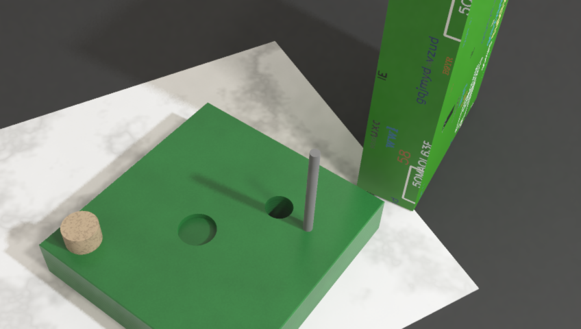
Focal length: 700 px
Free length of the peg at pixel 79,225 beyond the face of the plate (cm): 1.1
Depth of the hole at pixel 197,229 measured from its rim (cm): 0.4
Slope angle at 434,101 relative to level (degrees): 90
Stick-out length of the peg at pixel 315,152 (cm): 5.3
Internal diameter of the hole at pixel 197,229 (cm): 1.9
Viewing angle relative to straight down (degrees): 41
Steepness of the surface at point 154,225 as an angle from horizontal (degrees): 0
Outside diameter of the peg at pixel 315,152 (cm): 0.5
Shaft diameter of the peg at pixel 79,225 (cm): 1.7
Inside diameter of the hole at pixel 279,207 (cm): 1.4
